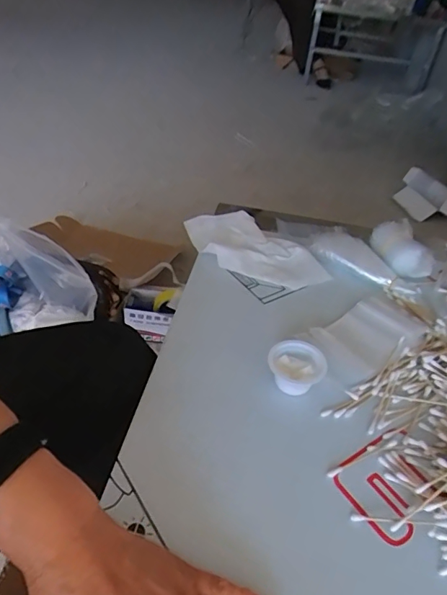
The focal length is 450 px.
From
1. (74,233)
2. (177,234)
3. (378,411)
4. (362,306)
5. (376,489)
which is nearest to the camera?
(376,489)

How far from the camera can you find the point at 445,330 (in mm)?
481

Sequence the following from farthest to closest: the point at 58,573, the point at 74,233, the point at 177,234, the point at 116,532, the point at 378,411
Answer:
the point at 177,234, the point at 74,233, the point at 378,411, the point at 116,532, the point at 58,573

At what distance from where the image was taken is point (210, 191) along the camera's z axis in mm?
1588

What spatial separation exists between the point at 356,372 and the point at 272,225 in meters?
0.281

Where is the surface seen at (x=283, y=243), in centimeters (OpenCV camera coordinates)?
(7.9, -7.1, 58.9)

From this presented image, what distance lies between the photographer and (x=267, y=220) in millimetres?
660

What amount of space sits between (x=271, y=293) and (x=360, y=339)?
0.119 m

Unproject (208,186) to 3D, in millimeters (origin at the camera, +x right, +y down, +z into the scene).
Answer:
(-54, -407, 1635)

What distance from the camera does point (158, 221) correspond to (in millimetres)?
1658

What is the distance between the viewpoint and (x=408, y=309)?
0.526m

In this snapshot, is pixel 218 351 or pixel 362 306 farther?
pixel 362 306

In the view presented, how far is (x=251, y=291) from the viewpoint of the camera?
0.539 metres

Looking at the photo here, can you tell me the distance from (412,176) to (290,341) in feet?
5.176

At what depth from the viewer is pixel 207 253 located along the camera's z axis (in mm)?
571

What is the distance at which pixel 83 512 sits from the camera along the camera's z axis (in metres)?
0.269

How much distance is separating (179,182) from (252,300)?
1.280 metres

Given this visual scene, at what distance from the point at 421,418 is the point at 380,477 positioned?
0.078m

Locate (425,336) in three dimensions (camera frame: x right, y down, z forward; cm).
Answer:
(21.9, 4.3, 48.5)

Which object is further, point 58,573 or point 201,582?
point 201,582

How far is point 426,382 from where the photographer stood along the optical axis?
43.7 cm

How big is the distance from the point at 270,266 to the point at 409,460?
274 mm

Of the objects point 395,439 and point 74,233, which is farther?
point 74,233
